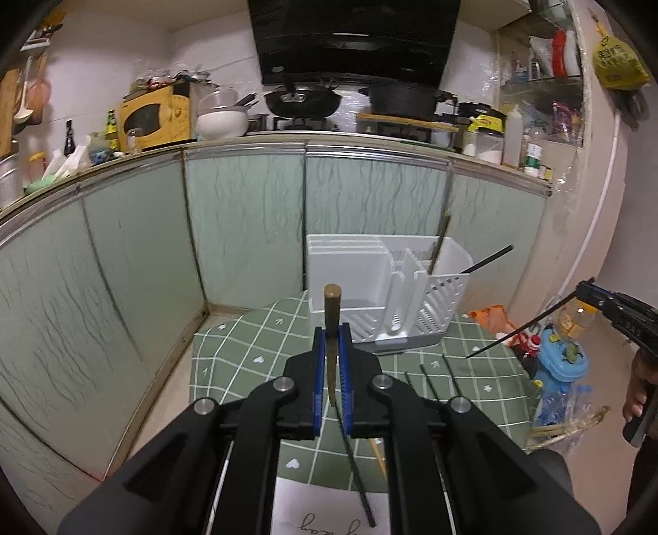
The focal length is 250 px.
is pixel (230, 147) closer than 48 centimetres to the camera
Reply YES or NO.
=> NO
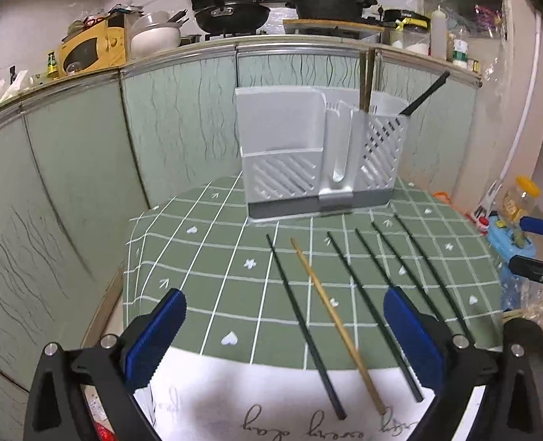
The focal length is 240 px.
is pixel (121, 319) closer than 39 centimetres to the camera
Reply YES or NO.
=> NO
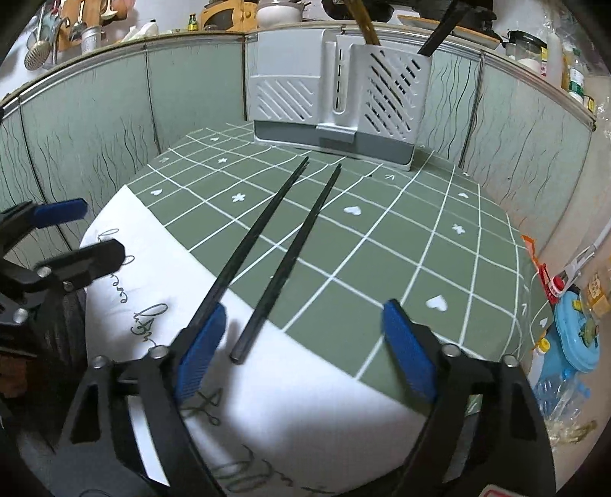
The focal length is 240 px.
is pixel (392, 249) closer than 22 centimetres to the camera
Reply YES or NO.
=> YES
